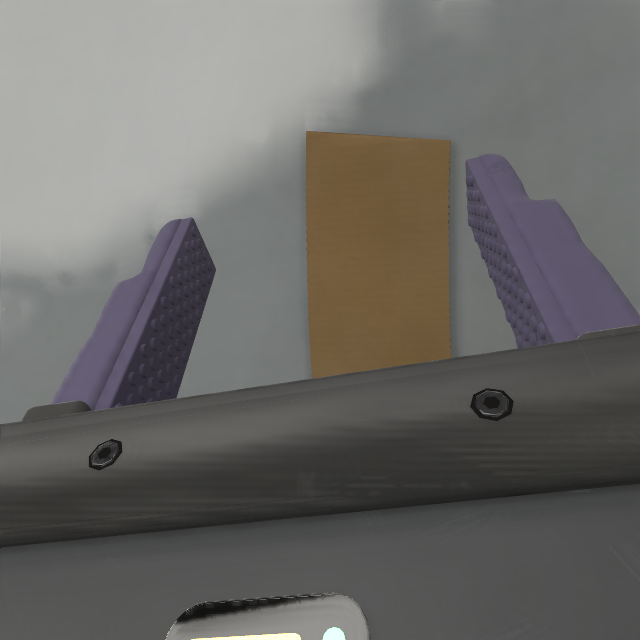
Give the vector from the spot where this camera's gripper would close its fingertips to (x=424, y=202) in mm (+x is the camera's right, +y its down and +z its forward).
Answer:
(39, -17, 52)

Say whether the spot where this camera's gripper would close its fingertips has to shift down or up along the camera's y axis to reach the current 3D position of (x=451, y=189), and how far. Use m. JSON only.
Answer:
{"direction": "up", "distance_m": 0.022}

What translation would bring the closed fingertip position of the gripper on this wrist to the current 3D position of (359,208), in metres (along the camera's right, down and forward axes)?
(0.013, -0.016, 0.057)

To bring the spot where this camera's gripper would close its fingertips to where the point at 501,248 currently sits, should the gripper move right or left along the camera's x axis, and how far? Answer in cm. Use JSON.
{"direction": "right", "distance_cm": 3.5}

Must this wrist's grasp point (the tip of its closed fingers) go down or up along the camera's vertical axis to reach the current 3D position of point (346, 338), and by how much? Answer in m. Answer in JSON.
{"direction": "down", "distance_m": 0.038}

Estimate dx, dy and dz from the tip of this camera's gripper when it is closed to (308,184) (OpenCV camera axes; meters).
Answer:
(-0.008, -0.026, 0.060)

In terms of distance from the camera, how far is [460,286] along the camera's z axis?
20.4cm

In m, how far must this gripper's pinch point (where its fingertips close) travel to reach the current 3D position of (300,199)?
0.067

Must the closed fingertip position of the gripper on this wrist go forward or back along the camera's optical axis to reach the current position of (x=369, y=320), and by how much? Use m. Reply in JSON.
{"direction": "forward", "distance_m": 0.059}

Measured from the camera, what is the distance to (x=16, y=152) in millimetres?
232

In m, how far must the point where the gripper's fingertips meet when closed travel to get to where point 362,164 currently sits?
0.066

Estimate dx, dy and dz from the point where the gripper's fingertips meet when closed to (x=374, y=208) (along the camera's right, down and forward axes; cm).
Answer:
(1.9, -1.5, 5.6)

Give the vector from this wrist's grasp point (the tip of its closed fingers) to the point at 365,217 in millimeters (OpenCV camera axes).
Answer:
(16, -12, 57)

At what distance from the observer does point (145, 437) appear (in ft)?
0.224

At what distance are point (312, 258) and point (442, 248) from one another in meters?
0.053

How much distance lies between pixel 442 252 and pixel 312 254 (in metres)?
0.053

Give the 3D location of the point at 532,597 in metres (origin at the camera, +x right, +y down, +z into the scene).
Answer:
(0.018, 0.024, 0.043)

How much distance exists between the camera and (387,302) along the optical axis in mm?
207

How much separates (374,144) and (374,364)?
9.0cm

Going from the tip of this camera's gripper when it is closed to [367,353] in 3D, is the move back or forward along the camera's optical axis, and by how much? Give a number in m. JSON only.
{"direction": "forward", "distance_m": 0.060}
